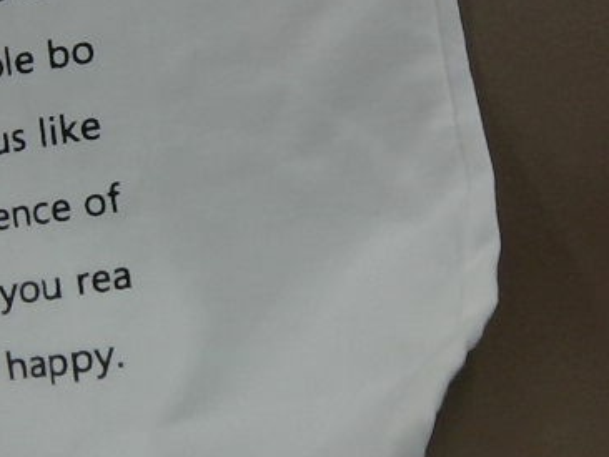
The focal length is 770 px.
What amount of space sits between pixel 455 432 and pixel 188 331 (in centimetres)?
8.0

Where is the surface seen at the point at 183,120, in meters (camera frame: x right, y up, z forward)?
(-0.035, 0.031, 0.219)

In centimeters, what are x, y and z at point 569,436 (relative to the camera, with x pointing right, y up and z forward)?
(7.2, -5.7, 21.4)

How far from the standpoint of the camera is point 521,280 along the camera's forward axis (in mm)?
213

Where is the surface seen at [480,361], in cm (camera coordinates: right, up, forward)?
(4.9, -3.7, 21.6)

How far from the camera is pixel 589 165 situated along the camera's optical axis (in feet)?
0.685

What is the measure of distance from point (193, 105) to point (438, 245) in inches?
3.13

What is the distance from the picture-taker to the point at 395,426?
0.199m

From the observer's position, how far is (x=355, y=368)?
21.7cm

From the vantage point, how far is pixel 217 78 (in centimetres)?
21.7

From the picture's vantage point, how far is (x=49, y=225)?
22.6 centimetres

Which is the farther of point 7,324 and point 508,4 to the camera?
point 7,324

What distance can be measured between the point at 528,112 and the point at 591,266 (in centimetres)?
4.5

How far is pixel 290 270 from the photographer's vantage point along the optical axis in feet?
0.716

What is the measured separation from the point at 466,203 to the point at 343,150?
0.037m

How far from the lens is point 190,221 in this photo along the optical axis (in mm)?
221

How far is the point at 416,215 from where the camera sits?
0.213 metres

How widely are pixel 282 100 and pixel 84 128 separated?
5.9 centimetres

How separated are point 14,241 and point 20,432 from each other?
0.056 metres
